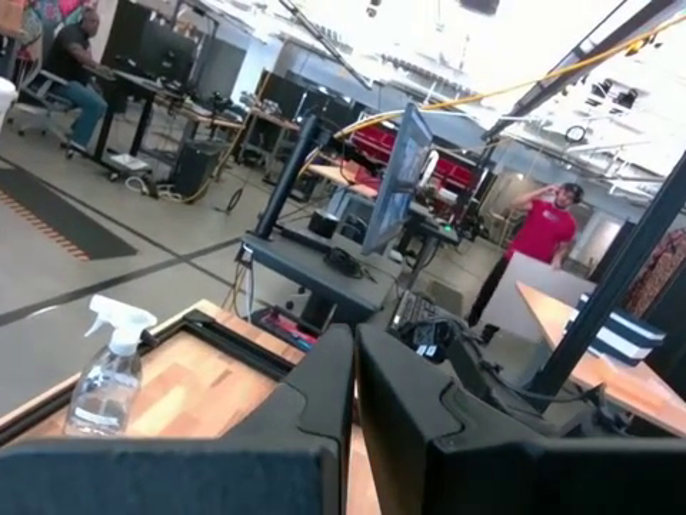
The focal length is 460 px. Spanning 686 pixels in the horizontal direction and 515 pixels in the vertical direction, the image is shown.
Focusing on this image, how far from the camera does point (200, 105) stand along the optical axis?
16.844 feet

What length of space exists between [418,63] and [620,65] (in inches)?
81.07

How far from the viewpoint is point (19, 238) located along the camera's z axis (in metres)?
2.740

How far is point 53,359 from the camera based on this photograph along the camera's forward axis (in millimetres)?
1981

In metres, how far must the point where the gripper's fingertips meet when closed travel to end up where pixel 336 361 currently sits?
0.028

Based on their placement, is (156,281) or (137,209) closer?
(156,281)

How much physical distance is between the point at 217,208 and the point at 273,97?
61.24 inches

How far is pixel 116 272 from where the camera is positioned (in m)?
2.893

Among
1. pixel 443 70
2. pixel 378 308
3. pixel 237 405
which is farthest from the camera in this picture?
pixel 443 70

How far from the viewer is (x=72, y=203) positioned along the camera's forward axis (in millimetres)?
3540

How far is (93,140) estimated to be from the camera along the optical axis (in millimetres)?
4714

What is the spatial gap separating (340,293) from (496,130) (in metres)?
4.640

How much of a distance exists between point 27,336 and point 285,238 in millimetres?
1431

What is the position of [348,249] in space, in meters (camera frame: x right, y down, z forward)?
(0.014, -0.027, 1.609)

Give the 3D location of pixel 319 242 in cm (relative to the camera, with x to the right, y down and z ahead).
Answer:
(-8.1, -4.9, 154.3)

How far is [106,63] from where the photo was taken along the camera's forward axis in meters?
4.297

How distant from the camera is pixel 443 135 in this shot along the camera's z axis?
559.1 centimetres

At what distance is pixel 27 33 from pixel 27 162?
3.964ft

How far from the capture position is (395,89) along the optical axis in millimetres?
5351

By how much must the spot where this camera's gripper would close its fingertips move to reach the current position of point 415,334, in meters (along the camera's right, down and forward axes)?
(0.109, 0.100, 0.625)

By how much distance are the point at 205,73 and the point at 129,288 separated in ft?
11.228

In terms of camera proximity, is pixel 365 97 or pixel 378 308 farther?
pixel 365 97

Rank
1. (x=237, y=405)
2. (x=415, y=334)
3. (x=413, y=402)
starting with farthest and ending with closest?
1. (x=237, y=405)
2. (x=415, y=334)
3. (x=413, y=402)

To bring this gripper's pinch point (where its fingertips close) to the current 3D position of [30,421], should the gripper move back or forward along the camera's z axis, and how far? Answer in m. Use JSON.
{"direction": "forward", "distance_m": 0.517}

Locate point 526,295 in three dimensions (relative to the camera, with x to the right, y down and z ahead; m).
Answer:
(1.301, 0.271, 3.378)

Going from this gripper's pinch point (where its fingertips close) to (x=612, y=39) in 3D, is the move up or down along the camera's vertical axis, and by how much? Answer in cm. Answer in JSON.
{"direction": "up", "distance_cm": 131.5}

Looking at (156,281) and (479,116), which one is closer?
(156,281)
